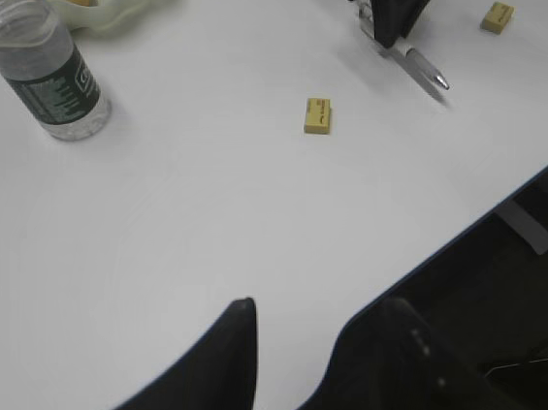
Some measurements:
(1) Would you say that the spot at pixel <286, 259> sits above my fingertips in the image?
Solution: Yes.
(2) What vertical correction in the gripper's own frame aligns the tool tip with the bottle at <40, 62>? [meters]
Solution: The TCP, moving up or down in the gripper's frame to center on the bottle at <40, 62>, needs to go 0.045 meters up.
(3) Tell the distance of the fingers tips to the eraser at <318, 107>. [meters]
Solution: Measured from the fingertips, the eraser at <318, 107> is 0.324 meters away.
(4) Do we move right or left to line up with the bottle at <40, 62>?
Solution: Relative to the end effector, the bottle at <40, 62> falls on the left.
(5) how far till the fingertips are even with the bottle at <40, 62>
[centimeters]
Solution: The fingertips would come level with the bottle at <40, 62> after a forward move of 26.3 centimeters.
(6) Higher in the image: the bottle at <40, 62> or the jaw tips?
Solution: The bottle at <40, 62> is higher in the image.
